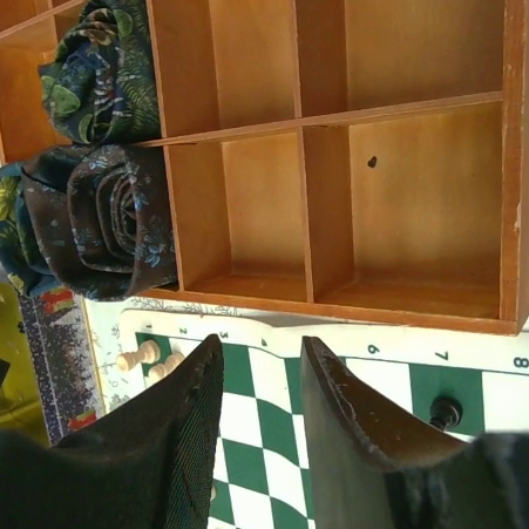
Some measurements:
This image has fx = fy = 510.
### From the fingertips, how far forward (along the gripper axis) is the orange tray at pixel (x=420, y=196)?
106 mm or so.

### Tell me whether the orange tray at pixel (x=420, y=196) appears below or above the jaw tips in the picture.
In the picture, the orange tray at pixel (x=420, y=196) is above the jaw tips.

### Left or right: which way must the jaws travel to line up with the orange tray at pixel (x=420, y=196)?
My answer: right.

